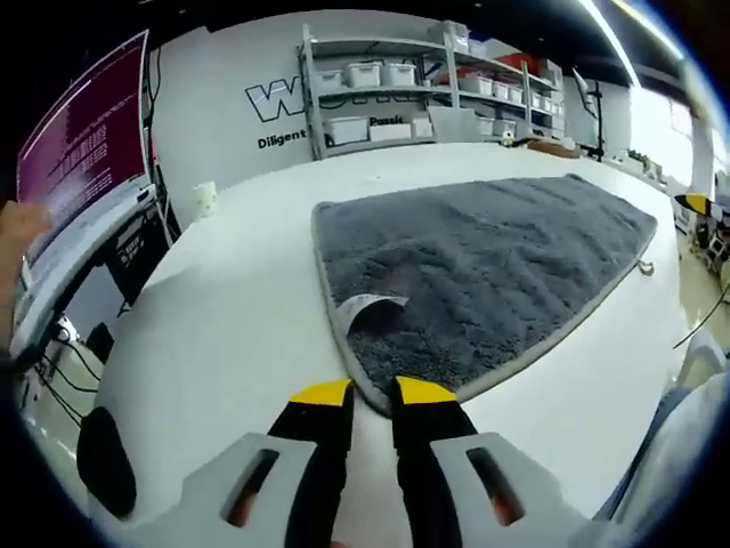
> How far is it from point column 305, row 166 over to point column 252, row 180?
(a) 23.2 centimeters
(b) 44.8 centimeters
a
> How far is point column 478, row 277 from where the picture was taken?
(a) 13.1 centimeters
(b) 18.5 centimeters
b
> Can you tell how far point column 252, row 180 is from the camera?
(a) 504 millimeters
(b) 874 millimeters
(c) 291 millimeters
b
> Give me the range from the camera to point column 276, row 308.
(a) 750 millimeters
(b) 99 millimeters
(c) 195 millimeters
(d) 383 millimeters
c
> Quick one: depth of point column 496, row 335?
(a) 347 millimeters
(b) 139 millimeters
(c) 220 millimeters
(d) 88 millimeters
b
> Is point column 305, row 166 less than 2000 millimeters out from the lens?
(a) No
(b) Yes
b
